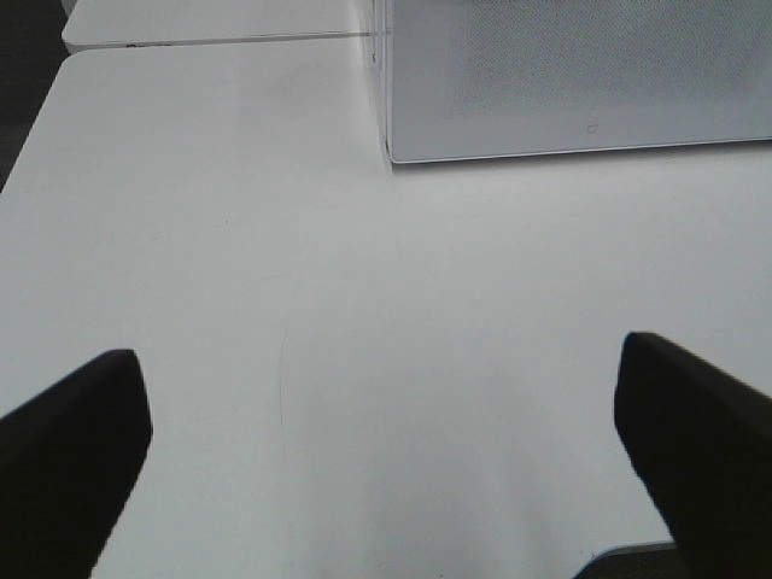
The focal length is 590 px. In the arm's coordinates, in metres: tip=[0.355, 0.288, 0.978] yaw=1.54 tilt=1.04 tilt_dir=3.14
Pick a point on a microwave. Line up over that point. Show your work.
Microwave: at (480, 79)
Going straight down, the gripper lands: below the picture
Gap right in the picture ≈ 0.062 m
Gap up in the picture ≈ 0.289 m
Picture right, in the arm's axes = (cos(yaw), sin(yaw)) = (cos(1.54), sin(1.54)) = (0.031, 1.000)
Picture up, in the arm's axes = (-sin(yaw), cos(yaw)) = (-1.000, 0.031)
Move = gap right · picture right + gap up · picture up = 0.062 · (0.031, 1.000) + 0.289 · (-1.000, 0.031) = (-0.287, 0.071) m
New position = tip + move = (0.355, 0.288) + (-0.287, 0.071) = (0.068, 0.359) m
Length of the move = √((-0.287)² + 0.071²) = 0.296 m
Already lined up (within 0.02 m)? 0.296 ≥ 0.02, so no
